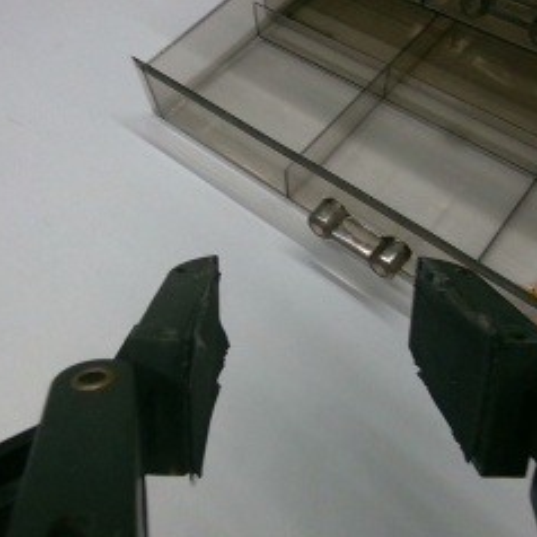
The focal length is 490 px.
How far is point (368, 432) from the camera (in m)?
0.15
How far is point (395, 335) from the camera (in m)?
0.16
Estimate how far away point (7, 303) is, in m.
0.18
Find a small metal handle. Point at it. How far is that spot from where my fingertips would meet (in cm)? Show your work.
Where the fingertips would meet: at (313, 294), depth ≈ 11.2 cm
Small metal handle: at (382, 249), depth ≈ 15.8 cm
Forward = object depth − fingertip depth = 15.8 − 11.2 = 4.6 cm
Right of the fingertips ≈ 2.6 cm
Down from the fingertips ≈ -1.2 cm
Total distance = √(forward² + right² + down²) = √(4.6² + 2.6² + (-1.2)²) = 5.4 cm
